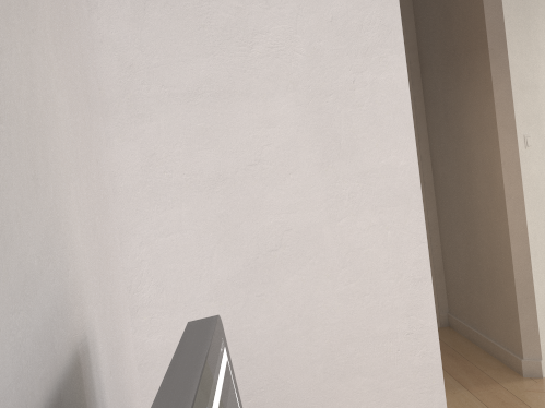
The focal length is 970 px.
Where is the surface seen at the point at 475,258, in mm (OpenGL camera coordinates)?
(1239, -332, -5834)

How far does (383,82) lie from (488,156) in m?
3.52

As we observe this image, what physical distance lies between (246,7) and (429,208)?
4887 millimetres

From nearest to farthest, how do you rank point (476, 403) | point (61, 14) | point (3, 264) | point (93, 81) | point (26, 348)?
point (3, 264), point (26, 348), point (61, 14), point (93, 81), point (476, 403)

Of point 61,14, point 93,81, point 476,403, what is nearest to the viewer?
point 61,14

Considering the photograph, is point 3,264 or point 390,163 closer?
point 3,264

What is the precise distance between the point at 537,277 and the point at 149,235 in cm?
364

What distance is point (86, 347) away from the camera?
1175mm

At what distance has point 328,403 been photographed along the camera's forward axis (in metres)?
1.95

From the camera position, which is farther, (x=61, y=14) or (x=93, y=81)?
(x=93, y=81)

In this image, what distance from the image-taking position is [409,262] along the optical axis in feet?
6.40

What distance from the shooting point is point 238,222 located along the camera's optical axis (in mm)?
1916

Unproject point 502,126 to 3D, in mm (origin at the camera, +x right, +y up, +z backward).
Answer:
(1227, 416, -5064)

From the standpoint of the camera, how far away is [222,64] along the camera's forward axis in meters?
1.89

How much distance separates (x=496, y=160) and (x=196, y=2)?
3.57 m

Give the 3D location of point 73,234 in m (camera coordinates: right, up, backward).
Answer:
(-0.24, -0.04, -1.19)

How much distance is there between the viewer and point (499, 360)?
5.57m

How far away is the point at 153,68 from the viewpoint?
188cm

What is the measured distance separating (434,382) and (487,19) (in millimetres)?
3444

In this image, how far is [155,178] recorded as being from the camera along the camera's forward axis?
1.90m

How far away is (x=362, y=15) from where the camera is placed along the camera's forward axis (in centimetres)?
191

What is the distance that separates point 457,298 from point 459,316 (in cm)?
13

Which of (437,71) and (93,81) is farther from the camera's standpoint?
(437,71)
